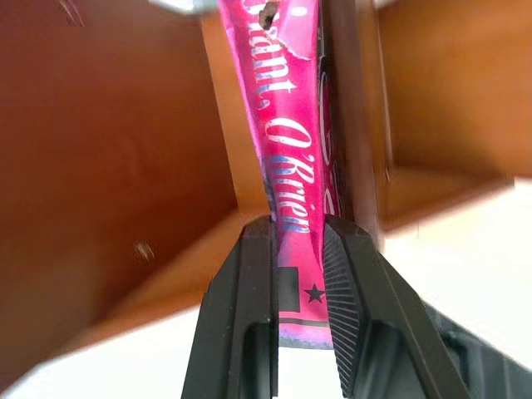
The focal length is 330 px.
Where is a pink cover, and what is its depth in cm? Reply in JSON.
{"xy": [281, 75], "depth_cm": 8.6}
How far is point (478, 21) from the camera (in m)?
0.236
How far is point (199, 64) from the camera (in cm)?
26.8
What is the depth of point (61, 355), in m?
0.146
